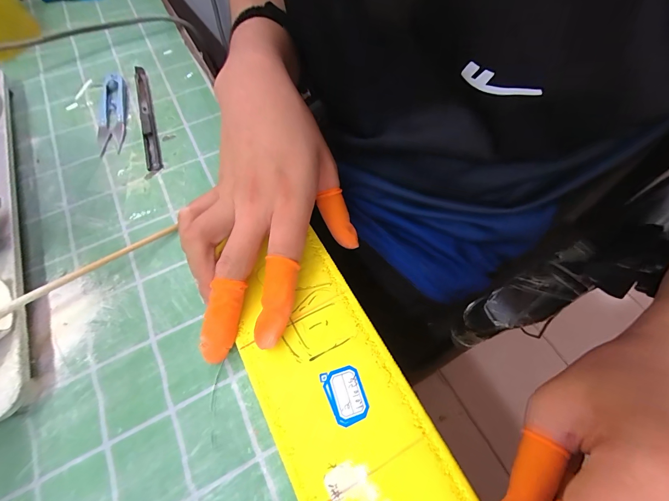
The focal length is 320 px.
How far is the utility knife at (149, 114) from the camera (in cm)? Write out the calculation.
Edge pixels: (138, 66), (156, 172)
Physical span across the line of sight: about 10.6 cm
Span in the image = sqrt((156 - 138)^2 + (172 - 66)^2) = 108 px
Distance from the camera = focal length * physical span / span in the image = 320 * 10.6 / 108 = 31.4 cm
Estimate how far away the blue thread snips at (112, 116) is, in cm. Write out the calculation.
Edge pixels: (109, 74), (102, 156)
Physical span across the line of sight: about 8.1 cm
Span in the image = sqrt((109 - 102)^2 + (156 - 74)^2) = 82 px
Distance from the camera = focal length * physical span / span in the image = 320 * 8.1 / 82 = 31.6 cm
